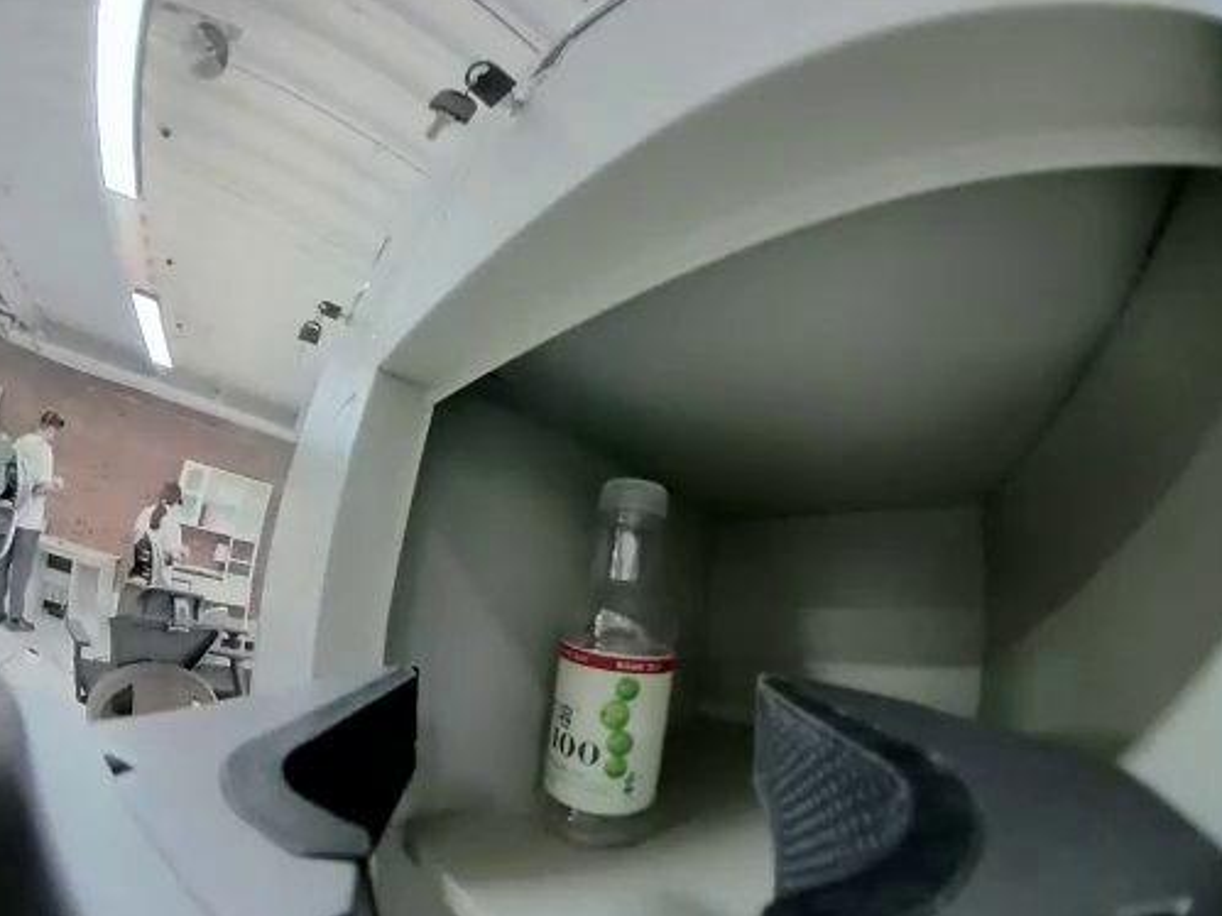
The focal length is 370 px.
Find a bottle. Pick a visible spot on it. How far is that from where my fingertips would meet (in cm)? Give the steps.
Where the fingertips would meet: at (551, 670), depth ≈ 10.7 cm
Bottle: at (613, 657), depth ≈ 17.0 cm
Forward = object depth − fingertip depth = 17.0 − 10.7 = 6.3 cm
Right of the fingertips ≈ 2.6 cm
Down from the fingertips ≈ 2.5 cm
Total distance = √(forward² + right² + down²) = √(6.3² + 2.6² + 2.5²) = 7.3 cm
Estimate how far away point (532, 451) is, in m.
0.224
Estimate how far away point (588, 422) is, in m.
0.225
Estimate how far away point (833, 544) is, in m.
0.341
